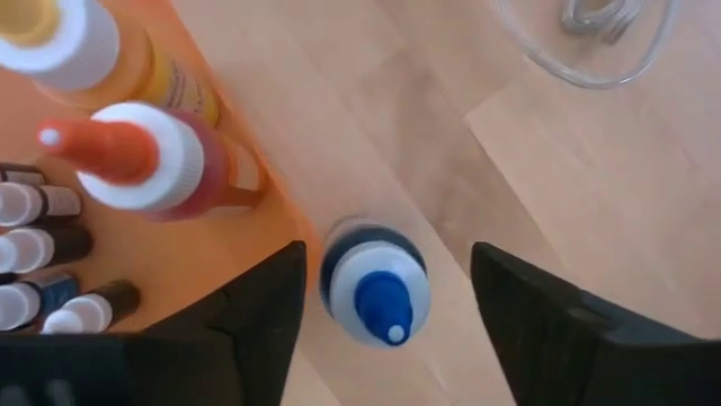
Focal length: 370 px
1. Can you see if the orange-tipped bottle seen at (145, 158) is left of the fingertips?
Yes
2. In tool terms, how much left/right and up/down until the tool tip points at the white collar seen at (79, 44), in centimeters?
8.0 cm to the left, 6.1 cm up
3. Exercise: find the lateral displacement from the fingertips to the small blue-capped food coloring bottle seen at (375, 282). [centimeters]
0.7 cm to the left
